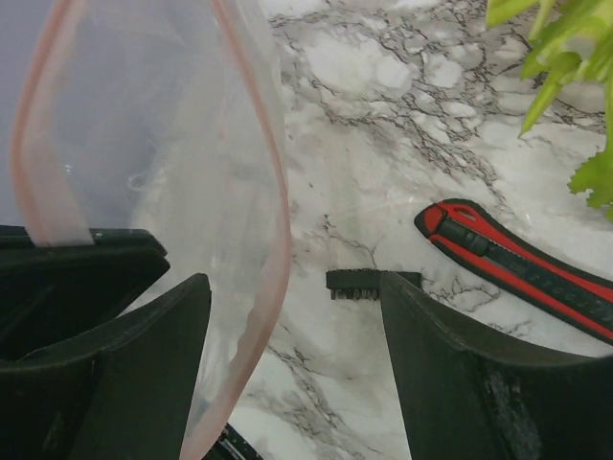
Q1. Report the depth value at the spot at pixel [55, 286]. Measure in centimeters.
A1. Estimated at 12.0 cm.

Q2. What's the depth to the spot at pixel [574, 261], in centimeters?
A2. Close to 23.2 cm.

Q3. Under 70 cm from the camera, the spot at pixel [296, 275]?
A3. yes

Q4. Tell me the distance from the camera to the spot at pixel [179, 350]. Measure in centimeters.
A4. 11.3 cm, roughly.

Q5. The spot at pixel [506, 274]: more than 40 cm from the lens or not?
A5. no

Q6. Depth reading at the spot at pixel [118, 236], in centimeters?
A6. I'd estimate 13.7 cm.

